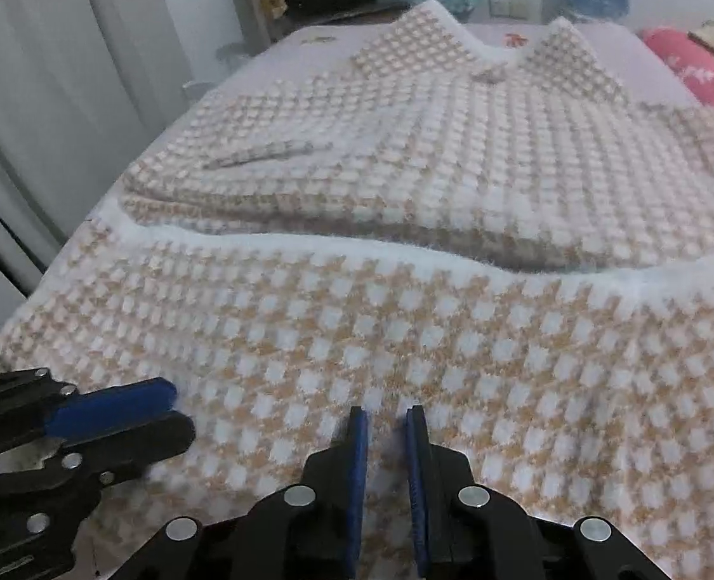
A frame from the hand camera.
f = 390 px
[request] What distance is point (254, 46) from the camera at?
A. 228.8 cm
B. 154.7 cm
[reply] B.
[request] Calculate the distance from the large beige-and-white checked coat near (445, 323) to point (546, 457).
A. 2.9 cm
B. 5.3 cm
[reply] B.
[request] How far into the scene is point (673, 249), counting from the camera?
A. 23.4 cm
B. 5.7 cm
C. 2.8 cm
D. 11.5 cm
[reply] D.
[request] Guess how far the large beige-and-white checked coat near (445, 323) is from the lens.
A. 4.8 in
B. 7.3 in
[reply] A.
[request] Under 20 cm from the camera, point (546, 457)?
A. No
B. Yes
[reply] B.
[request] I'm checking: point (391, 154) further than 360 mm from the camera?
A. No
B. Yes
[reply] A.
